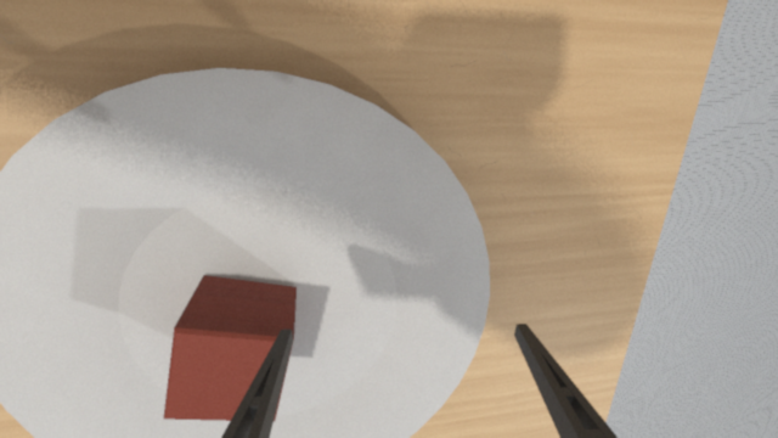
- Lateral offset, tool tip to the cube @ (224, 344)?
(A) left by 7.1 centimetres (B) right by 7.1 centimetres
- A
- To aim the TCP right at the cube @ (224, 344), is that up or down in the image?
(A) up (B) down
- B
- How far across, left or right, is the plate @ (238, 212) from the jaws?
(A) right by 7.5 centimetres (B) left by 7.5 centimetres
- B
